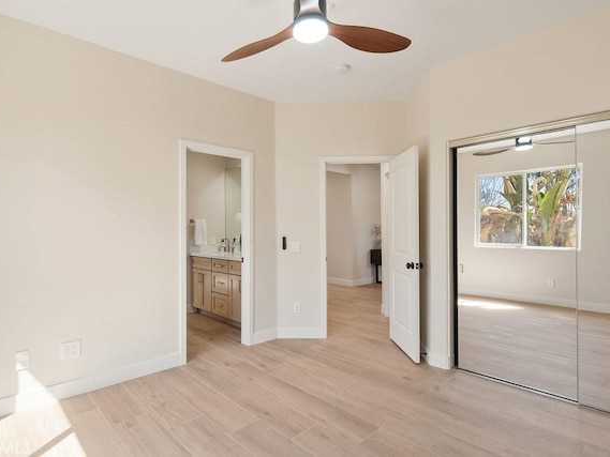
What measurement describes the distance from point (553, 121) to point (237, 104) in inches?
110

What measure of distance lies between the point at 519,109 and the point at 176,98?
2913mm

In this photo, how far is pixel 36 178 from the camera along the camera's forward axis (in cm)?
239

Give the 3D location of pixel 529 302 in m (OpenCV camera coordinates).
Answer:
(1.91, 0.63, 3.00)

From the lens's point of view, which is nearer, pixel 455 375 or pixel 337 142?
pixel 455 375

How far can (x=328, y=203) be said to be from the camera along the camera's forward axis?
302 inches

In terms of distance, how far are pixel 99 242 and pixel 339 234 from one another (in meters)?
5.32

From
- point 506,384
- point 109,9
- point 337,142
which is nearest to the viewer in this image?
point 109,9

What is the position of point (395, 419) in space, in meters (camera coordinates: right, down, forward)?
(0.59, 1.25, 2.27)

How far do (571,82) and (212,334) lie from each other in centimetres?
405

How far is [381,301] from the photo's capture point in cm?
585

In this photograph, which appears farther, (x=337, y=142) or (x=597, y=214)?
(x=337, y=142)

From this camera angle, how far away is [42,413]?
227 cm

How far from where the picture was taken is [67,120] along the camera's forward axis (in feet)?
8.25

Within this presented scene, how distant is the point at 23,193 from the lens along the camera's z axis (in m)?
2.33

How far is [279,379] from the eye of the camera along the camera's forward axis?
2859 mm

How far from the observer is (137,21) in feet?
7.84

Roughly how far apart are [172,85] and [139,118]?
47cm

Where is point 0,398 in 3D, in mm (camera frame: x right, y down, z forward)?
(-2038, 1141, 2220)

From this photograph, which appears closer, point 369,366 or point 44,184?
point 44,184

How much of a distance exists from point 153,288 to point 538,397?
3166mm

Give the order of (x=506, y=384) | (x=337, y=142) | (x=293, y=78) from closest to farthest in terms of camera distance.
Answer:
1. (x=506, y=384)
2. (x=293, y=78)
3. (x=337, y=142)

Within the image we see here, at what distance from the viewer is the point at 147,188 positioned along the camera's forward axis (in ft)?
9.64
